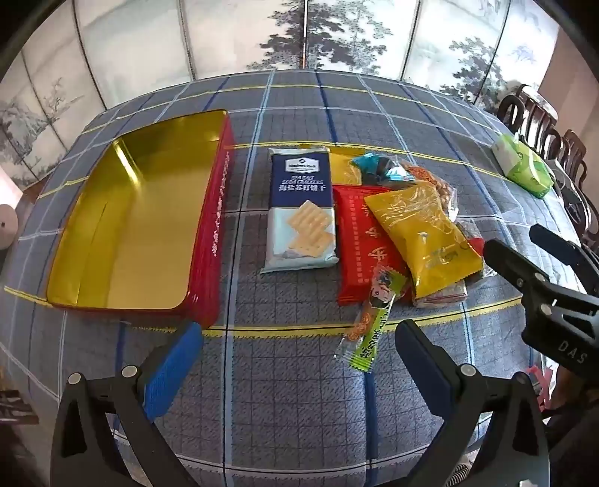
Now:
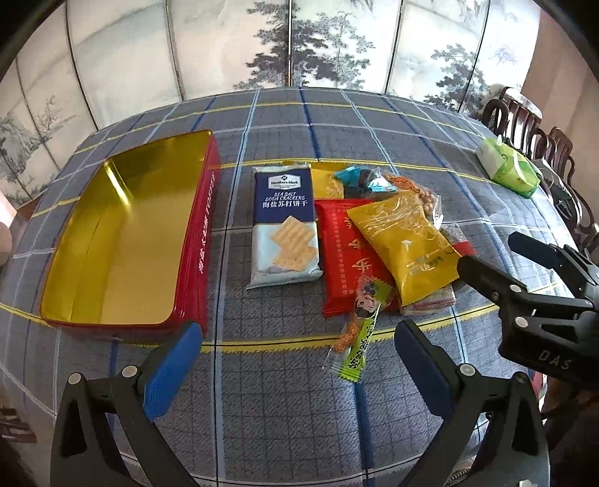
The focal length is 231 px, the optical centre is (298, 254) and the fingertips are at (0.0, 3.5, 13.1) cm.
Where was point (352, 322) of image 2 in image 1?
[366, 312]
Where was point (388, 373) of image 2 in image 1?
[398, 364]
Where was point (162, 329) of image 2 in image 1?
[174, 314]
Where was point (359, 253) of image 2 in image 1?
[376, 242]
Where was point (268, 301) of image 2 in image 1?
[283, 286]
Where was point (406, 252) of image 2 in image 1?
[423, 244]
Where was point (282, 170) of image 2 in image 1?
[299, 153]
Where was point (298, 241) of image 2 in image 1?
[315, 226]
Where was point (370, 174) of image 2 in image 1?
[388, 161]
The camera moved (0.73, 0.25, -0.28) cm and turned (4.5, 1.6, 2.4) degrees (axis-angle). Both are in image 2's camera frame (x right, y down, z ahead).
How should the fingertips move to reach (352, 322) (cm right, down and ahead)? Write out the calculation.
Same point in image 1: (366, 312)
Lens distortion: too large to triangulate
Depth ≈ 15.2 cm
Right of the camera ≈ 3.7 cm
Down from the camera ≈ 4.7 cm
Offset = (right, down, depth) − fingertips = (3.7, 4.7, 15.2) − (0.0, 3.5, 13.1) = (3.7, 1.2, 2.1) cm
Would the fingertips close on that exact spot? no
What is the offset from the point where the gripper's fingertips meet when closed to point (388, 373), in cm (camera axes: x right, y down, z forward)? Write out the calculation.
Same point in image 1: (398, 364)
Lens distortion: too large to triangulate
Depth ≈ 14.2 cm
Right of the camera ≈ 6.5 cm
Down from the camera ≈ 8.5 cm
Offset = (right, down, depth) − fingertips = (6.5, 8.5, 14.2) − (0.0, 3.5, 13.1) = (6.5, 5.0, 1.1) cm
Would the fingertips close on that exact spot? no
